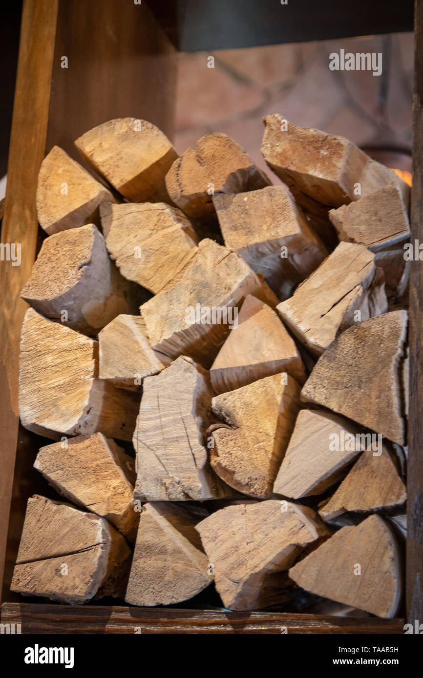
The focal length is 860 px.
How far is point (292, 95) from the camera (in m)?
1.507
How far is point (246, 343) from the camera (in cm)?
102.1
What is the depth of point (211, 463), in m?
1.009
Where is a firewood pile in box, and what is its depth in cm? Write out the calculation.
Position in the image: (219, 372)
Edge pixels: (215, 135), (225, 606)
Span in the image = sqrt((225 - 215)**2 + (606 - 135)**2) = 471 px
Physical span ~ 57.0 cm
Distance from the camera = focal length * physical span / span in the image = 860 * 57.0 / 471 = 104.1 cm
